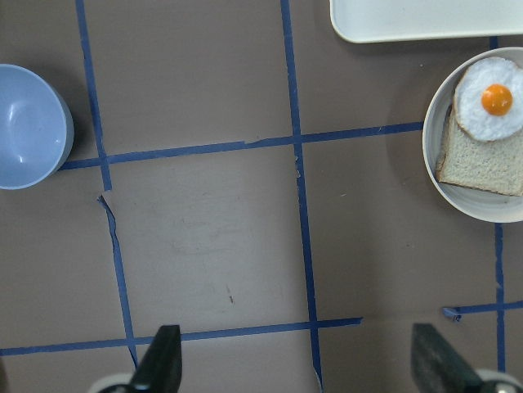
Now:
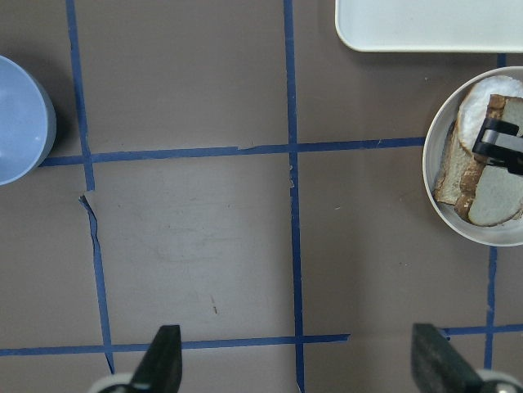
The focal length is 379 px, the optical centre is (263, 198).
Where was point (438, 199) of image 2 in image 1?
[440, 179]
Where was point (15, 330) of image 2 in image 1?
[43, 327]
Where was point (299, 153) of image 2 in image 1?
[303, 144]
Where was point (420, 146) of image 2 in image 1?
[419, 131]
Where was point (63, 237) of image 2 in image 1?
[84, 236]
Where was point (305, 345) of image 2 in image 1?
[319, 330]
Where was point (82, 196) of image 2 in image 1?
[100, 196]
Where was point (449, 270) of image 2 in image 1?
[456, 250]
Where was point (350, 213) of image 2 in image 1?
[355, 199]
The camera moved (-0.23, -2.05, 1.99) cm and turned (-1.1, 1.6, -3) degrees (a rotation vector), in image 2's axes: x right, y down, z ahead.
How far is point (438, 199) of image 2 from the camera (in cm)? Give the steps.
Match in image 1: (440, 179)
Lens distortion: small
Without the rotation = (440, 179) rotated by (1.1, -1.6, 3) degrees = (428, 181)
Parallax in y = 181 - 199 = -18 px
Pixels from centre = 181 - 198 = -17 px
Depth = (focal length × move down - pixels from centre × move ahead) / parallax = (379 × (-2.05) - (-17) × 1.99) / (-18) = (-776.95 - (-33.83)) / (-18) = -743.12 / (-18) = 41.3 cm
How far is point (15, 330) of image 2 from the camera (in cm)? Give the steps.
Match in image 1: (43, 327)
Lens distortion: small
Without the rotation = (43, 327) rotated by (1.1, -1.6, 3) degrees = (24, 309)
Parallax in y = 309 - 330 = -21 px
Pixels from centre = 309 - 198 = 111 px
Depth = (focal length × move down - pixels from centre × move ahead) / parallax = (379 × (-2.05) - 111 × 1.99) / (-21) = (-776.95 - 220.89) / (-21) = -997.84 / (-21) = 47.5 cm
